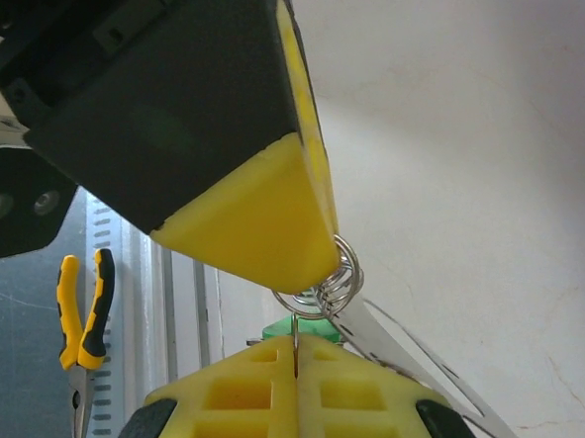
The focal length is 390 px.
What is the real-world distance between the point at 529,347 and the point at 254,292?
0.607ft

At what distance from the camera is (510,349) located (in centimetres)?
23.9

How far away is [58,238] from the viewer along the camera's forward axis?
36.2cm

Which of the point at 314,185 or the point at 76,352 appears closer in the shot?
the point at 314,185

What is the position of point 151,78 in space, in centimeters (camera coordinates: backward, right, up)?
(-7.1, -2.6, 2.6)

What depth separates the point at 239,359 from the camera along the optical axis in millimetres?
78

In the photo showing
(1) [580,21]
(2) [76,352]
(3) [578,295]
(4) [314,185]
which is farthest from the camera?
(2) [76,352]

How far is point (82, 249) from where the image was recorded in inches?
13.86

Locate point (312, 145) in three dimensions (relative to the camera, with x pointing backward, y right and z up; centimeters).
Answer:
(-7.9, 0.4, 1.5)

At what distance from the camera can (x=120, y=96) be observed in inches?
2.84

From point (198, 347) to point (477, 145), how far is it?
0.254 metres

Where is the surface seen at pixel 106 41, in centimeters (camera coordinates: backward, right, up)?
(-7.7, -3.7, 3.6)

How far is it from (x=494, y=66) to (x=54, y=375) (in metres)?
0.431

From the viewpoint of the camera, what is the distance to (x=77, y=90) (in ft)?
0.244

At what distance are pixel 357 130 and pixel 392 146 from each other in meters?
0.030

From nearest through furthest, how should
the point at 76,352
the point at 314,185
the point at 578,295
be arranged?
the point at 314,185
the point at 578,295
the point at 76,352

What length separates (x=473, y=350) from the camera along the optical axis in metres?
0.245

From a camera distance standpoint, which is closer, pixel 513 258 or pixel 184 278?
pixel 513 258

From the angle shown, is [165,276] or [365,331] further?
[165,276]

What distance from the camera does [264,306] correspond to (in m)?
0.291

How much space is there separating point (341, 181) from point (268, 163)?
230mm

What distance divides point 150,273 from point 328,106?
0.202 metres

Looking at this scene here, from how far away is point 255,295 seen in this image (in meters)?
0.296
